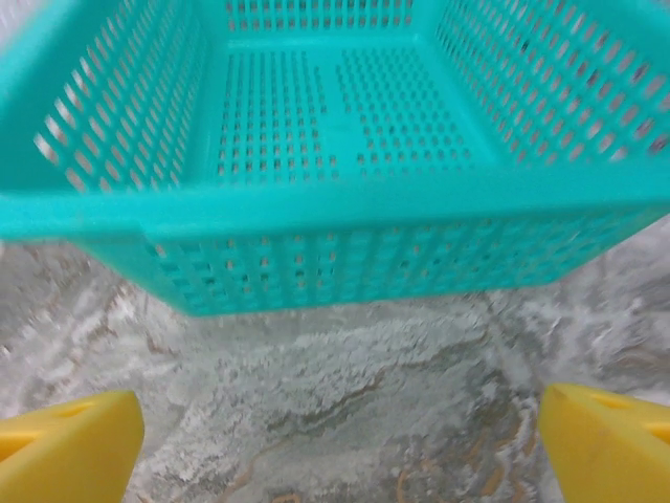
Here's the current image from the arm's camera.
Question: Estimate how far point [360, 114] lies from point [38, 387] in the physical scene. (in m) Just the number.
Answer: 0.250

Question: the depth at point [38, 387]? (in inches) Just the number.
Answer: 6.8

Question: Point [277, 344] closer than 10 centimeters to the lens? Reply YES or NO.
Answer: NO

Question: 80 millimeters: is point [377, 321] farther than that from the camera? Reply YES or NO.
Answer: YES

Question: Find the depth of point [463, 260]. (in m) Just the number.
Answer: 0.157

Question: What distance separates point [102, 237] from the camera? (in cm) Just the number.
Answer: 9.4

